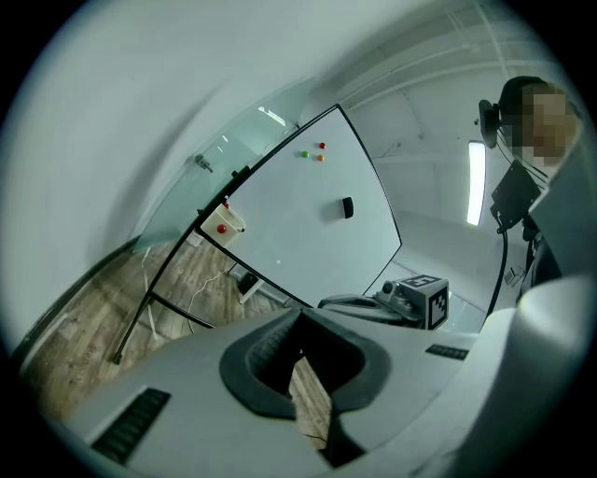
Can you tell how far the black eraser seen at (347, 207) is from the camera? Report lengths in cm. Leave out the unit.
=> 70
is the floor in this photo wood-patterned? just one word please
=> yes
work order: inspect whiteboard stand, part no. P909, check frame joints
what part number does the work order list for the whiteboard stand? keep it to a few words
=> part no. P909
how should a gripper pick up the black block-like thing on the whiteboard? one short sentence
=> grip it gently by its sides and pull it straight away from the board.
How far away does the surface at (223, 225) sit from the point where this was shot? Report lengths in cm. Leave out the unit.
=> 43
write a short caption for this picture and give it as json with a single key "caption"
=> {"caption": "fisheye view of a whiteboard on a black-framed stand in a white room with a wood-look floor"}
is the whiteboard seen at (308, 224) more distant from the lens than the point seen at (224, 222)
=> Yes.
